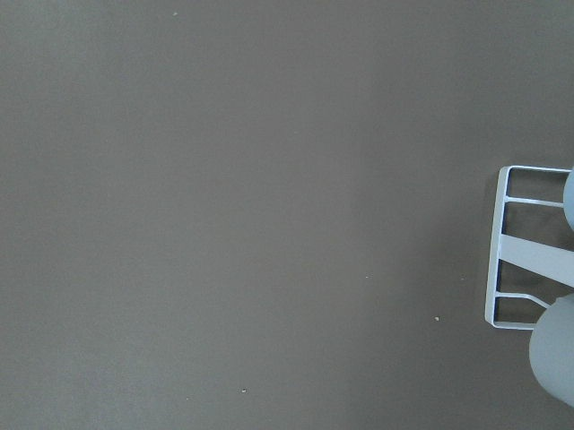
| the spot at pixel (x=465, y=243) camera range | 346 millimetres |
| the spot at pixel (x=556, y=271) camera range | 259 millimetres |
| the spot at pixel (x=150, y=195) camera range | 356 millimetres |
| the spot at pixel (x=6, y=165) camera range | 360 millimetres |
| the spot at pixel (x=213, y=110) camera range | 349 millimetres |
